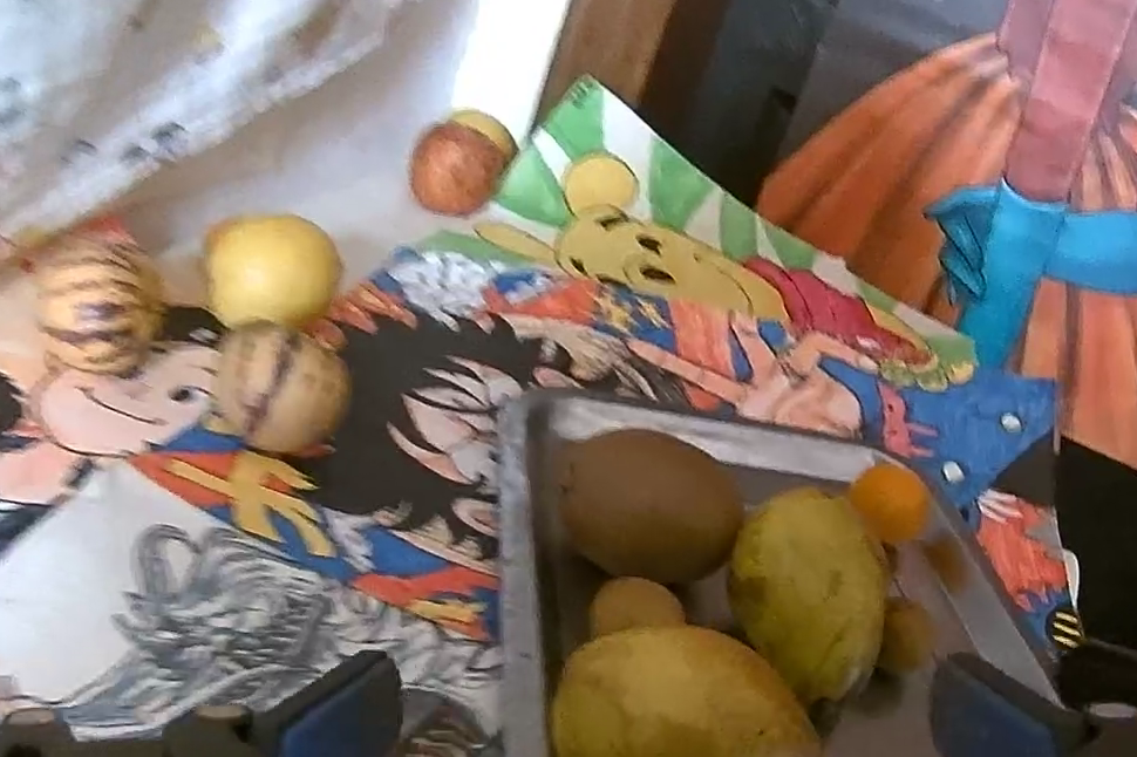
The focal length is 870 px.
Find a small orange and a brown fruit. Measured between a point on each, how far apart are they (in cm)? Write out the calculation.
Small orange: at (891, 499), depth ~ 35.9 cm
Brown fruit: at (654, 505), depth ~ 28.2 cm
Difference across the image ~ 9.9 cm
Depth difference = 35.9 - 28.2 = 7.7 cm
Distance = sqrt(difference across the image**2 + depth difference**2) = sqrt(9.9**2 + 7.7**2) = 12.5 cm
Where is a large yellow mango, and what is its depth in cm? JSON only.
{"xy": [689, 734], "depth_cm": 19.2}
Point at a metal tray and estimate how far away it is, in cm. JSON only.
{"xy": [525, 575], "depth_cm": 26.6}
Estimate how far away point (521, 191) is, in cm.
59.7
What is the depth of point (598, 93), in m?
0.613
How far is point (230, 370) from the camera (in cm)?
26.7
